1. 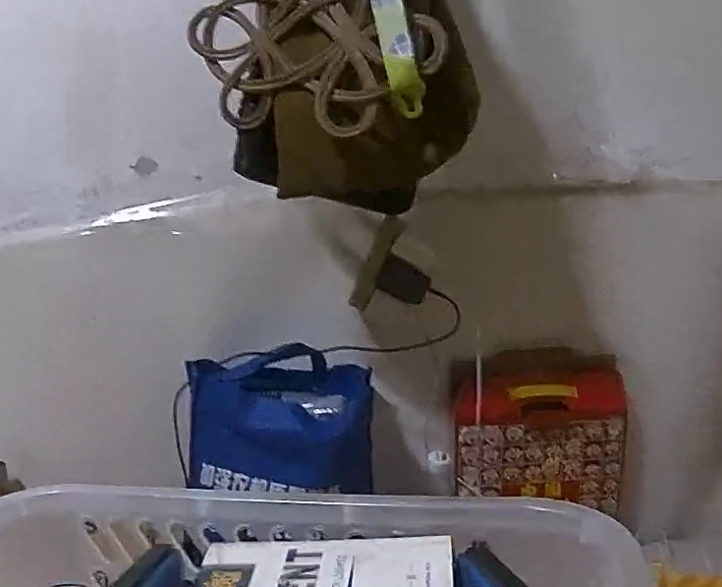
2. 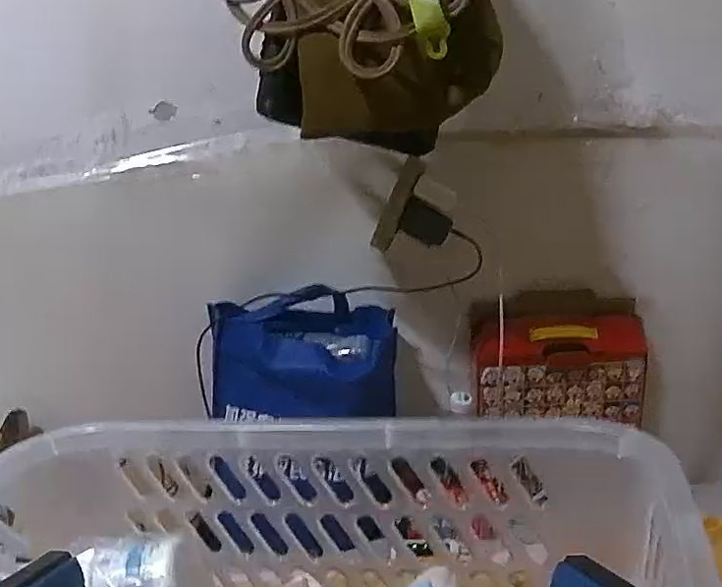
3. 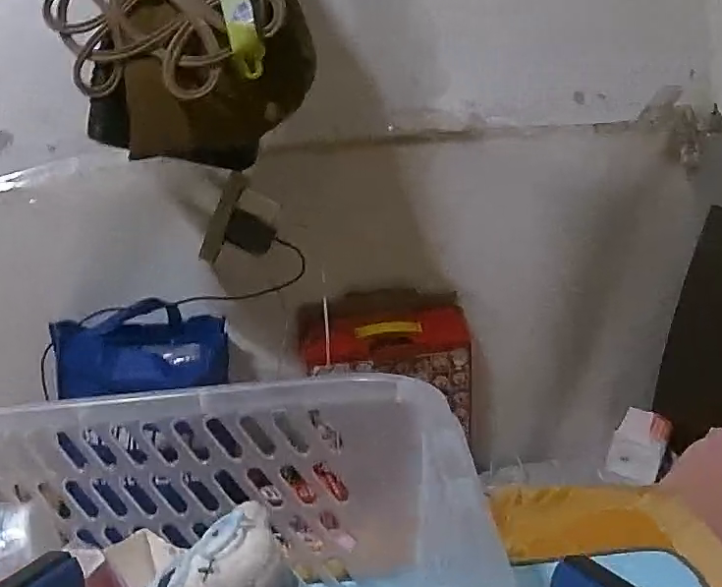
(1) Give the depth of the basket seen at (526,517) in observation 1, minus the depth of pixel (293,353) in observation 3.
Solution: -86.8 cm
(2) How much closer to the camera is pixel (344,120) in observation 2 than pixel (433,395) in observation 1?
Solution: 25.3 cm
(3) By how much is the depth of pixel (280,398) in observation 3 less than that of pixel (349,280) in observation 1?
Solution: 69.6 cm
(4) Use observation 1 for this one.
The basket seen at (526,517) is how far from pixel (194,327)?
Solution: approx. 83.1 cm
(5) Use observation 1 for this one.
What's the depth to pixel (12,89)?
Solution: approx. 98.7 cm
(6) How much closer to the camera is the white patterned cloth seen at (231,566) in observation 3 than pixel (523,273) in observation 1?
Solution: 78.6 cm
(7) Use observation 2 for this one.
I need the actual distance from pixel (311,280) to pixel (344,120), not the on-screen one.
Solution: approx. 30.5 cm
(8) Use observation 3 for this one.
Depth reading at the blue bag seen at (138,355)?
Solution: approx. 95.2 cm
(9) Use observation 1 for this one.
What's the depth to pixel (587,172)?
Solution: approx. 101.6 cm
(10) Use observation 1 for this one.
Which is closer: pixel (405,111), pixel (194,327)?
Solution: pixel (405,111)
